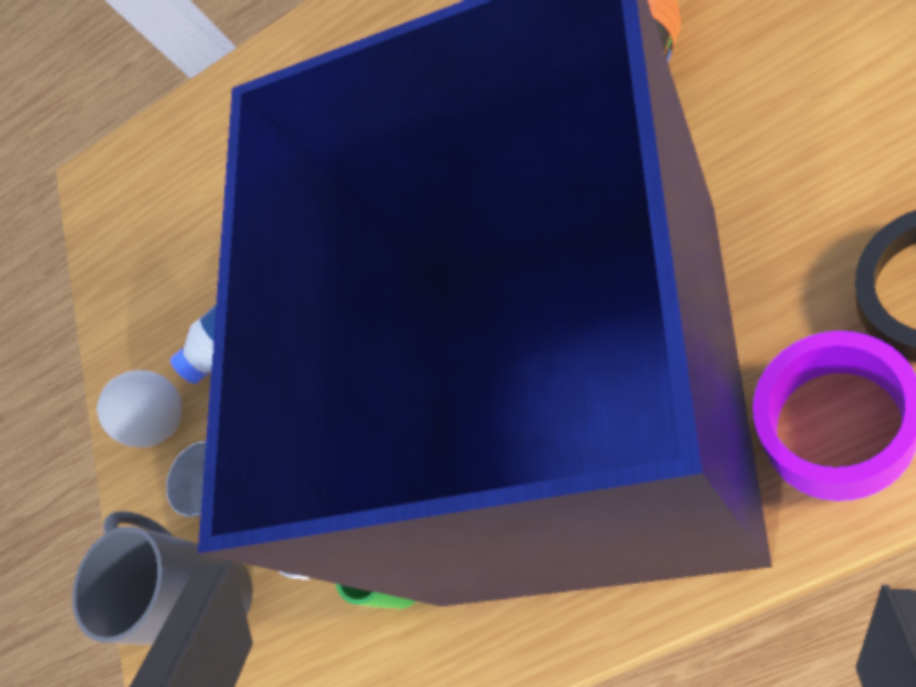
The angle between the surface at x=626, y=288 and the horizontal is 0°.
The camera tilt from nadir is 35°.
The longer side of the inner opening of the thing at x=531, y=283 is 9.9 in.
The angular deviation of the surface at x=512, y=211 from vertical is 0°.
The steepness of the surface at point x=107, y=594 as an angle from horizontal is 89°.
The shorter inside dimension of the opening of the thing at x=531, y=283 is 8.6 in.
